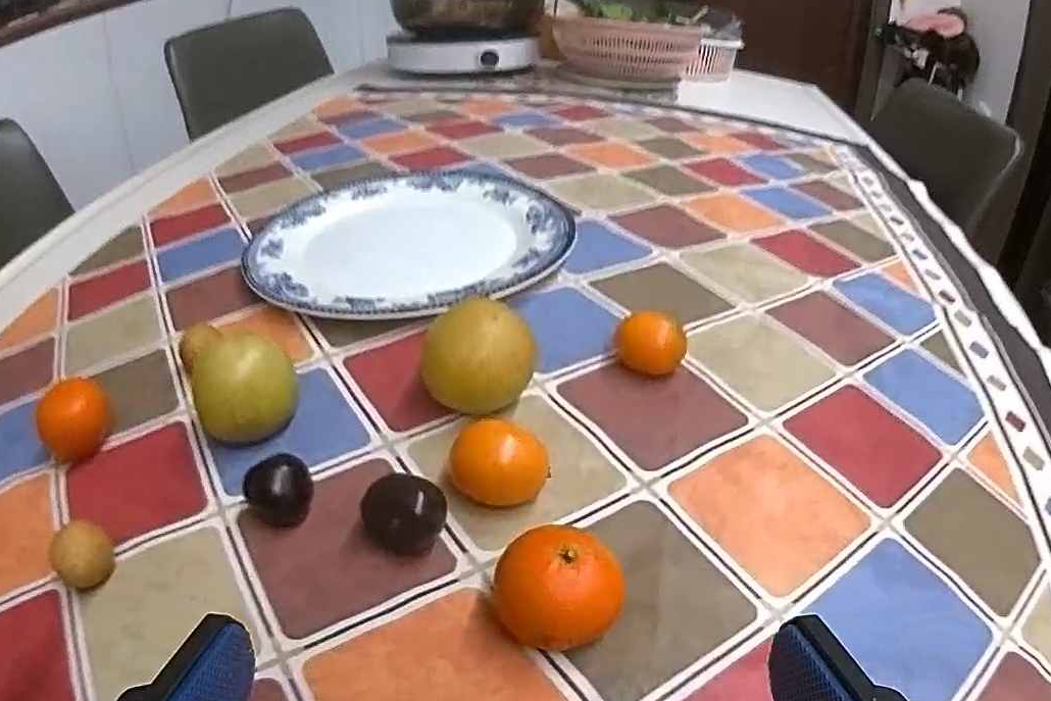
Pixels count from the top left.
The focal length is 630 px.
width (the small orange) - 3.6 centimetres.
camera depth of the small orange - 28.7 centimetres.
farther from lens, the tabletop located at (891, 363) or the blue-rimmed white plate - The blue-rimmed white plate.
straight-line distance the tabletop to the small orange located at (651, 343) - 15.9 centimetres.
